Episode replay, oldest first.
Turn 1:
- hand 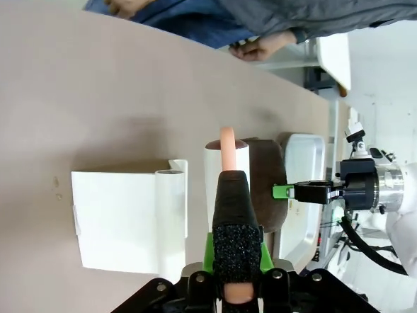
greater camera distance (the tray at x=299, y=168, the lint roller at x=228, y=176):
The tray
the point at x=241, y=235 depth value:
4.3 inches
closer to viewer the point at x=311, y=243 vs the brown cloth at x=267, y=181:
The brown cloth at x=267, y=181
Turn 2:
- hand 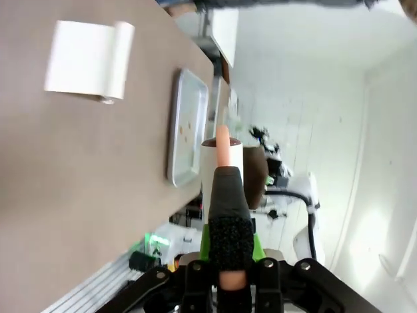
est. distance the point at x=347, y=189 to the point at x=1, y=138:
158.2 inches
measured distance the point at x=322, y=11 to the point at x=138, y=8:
98.6 inches
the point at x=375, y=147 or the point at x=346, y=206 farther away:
The point at x=346, y=206
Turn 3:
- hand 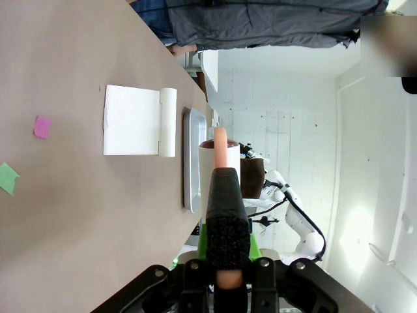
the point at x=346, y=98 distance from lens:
123.9 inches
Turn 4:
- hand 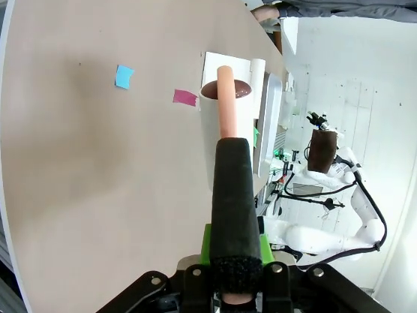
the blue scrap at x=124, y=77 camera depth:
10.9 inches
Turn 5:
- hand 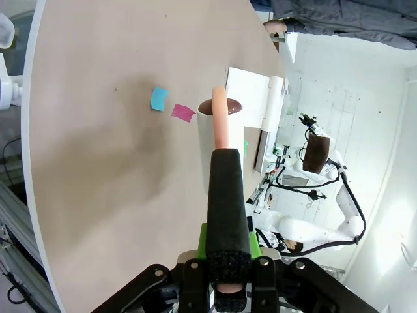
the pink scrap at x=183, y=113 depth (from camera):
11.2 inches
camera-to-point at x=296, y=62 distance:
135.9 inches
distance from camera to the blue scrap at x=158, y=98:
9.4 inches
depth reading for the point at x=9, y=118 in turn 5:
26.7 inches
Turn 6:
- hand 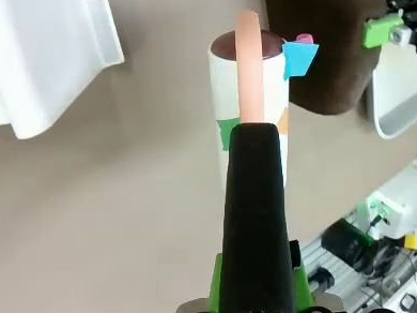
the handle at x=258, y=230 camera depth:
4.6 inches
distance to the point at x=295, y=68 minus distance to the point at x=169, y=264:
-8.3 inches
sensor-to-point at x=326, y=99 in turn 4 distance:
139.1 inches
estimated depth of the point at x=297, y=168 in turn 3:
144.5 inches
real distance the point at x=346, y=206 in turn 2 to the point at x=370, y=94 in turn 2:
70.8 inches
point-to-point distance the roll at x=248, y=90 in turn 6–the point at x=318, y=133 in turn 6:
12.3 inches
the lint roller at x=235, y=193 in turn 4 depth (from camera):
4.9 inches
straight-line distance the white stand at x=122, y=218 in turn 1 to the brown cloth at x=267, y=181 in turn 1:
11.4 inches
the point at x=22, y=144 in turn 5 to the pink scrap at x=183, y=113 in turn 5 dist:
7.6 inches
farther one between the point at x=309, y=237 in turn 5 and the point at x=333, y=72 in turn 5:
The point at x=333, y=72 in turn 5
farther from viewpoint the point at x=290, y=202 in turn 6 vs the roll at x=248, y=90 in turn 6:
The point at x=290, y=202 in turn 6
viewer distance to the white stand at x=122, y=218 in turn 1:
9.0 inches
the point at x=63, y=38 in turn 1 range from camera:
7.9 inches
